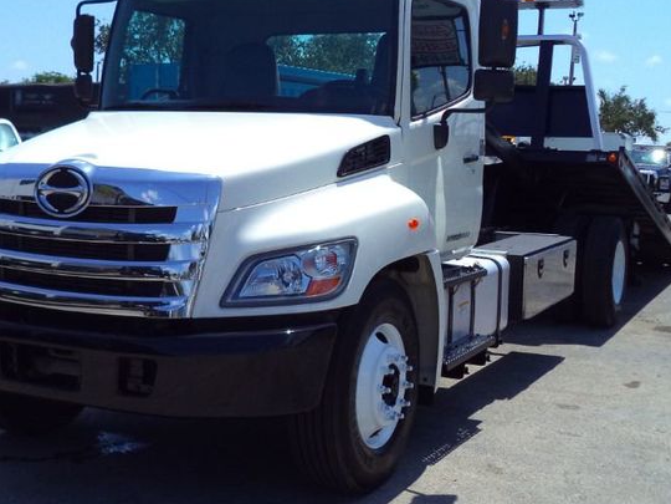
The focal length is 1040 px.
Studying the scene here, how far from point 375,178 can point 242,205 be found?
98 centimetres

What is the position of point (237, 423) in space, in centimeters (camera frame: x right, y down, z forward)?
(-57, 101, 611)

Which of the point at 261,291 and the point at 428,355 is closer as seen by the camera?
the point at 261,291

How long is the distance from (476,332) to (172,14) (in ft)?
8.51

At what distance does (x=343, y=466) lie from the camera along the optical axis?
4.65 meters

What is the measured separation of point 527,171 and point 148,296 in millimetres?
6030

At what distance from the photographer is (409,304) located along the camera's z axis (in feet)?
16.9

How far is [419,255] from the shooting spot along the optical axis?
520cm

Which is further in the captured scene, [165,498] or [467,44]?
[467,44]

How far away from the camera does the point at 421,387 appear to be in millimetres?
5467

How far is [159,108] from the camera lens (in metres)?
5.65

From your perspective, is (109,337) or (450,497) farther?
(450,497)

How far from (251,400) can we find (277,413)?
0.48 ft

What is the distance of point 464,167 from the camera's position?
627cm

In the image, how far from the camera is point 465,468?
542cm

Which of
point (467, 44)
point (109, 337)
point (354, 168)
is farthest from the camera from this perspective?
point (467, 44)

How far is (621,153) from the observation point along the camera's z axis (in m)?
9.50

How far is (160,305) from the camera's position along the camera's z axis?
4214mm

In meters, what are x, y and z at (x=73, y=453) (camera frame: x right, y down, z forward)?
(-1.39, 1.07, 5.49)

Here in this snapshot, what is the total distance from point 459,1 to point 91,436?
10.8ft

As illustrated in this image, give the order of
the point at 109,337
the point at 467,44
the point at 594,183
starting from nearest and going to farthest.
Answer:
the point at 109,337 → the point at 467,44 → the point at 594,183

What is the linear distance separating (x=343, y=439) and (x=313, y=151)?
130 centimetres

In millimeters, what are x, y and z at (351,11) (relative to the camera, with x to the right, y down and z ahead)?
(82, -1277, 5495)
